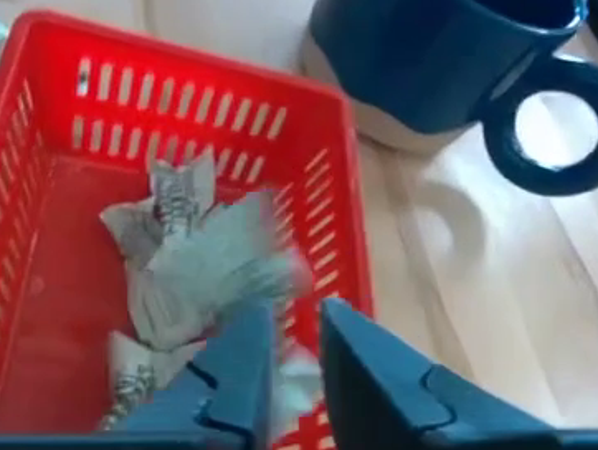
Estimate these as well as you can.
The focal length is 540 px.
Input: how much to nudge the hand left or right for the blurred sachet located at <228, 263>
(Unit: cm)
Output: left by 2.0 centimeters
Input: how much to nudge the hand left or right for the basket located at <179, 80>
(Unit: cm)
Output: left by 3.7 centimeters
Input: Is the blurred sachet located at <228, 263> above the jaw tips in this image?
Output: yes
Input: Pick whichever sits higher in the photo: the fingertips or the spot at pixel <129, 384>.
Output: the fingertips
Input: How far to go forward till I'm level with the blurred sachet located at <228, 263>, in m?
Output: 0.073 meters
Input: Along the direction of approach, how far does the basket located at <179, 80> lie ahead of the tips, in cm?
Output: 9.5 centimeters
